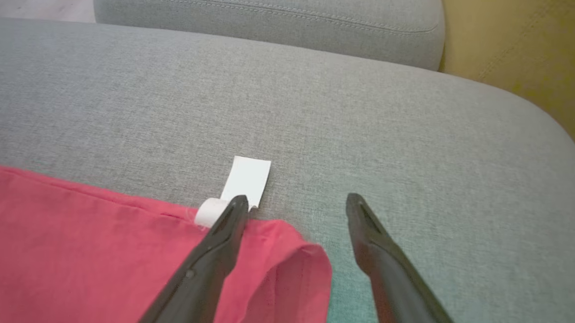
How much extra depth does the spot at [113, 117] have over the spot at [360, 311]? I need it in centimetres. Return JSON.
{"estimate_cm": 5.1}
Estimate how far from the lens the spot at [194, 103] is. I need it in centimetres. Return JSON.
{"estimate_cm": 18.8}
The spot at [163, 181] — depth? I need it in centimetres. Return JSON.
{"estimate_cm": 15.0}
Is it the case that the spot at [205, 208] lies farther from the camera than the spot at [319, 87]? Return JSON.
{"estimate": false}
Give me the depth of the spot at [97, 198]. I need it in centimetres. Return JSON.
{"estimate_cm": 13.3}
